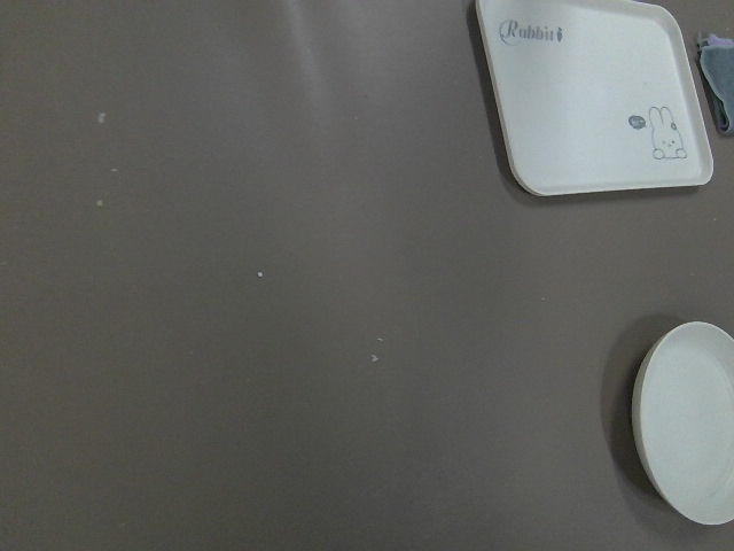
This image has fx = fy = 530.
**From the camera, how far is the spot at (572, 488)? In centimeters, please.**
It's about 48.2 centimeters away.

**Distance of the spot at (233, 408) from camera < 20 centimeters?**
no

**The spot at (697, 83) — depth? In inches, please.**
Looks like 26.4 inches.

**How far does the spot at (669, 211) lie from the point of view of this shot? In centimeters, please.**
I'd estimate 60.4 centimeters.

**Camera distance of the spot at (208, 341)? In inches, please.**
That's 14.5 inches.

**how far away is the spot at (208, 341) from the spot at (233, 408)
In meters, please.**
Somewhere around 0.049 meters.

